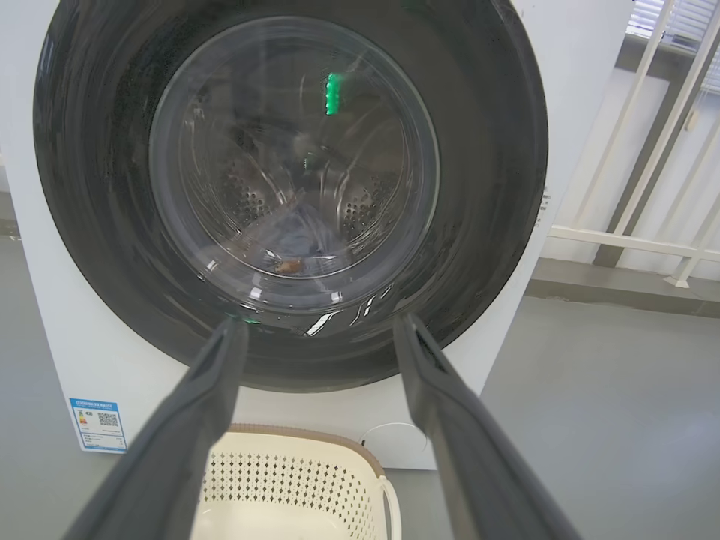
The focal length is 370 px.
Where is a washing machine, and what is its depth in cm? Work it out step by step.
Pixel: (290, 160)
Opposite edges: (21, 234), (545, 234)
Span in pixels = 545 - 21 = 524 px
Real span ≈ 56.4 cm
Depth = focal length · real span / span in pixels = 370 · 56.4 / 524 = 39.8 cm
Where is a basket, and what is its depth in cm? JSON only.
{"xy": [297, 484], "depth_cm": 51.4}
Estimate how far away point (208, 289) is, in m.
0.42
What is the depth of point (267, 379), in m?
0.43
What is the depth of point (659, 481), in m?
0.63
